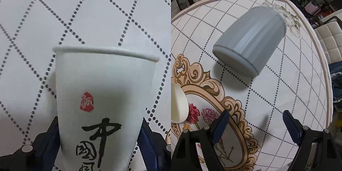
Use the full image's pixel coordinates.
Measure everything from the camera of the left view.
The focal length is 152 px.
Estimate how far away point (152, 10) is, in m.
0.16
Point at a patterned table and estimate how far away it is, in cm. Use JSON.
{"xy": [121, 6], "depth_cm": 15.7}
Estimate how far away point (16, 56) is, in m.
0.15
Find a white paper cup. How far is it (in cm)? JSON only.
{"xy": [102, 109], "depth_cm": 7.8}
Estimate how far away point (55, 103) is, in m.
0.15
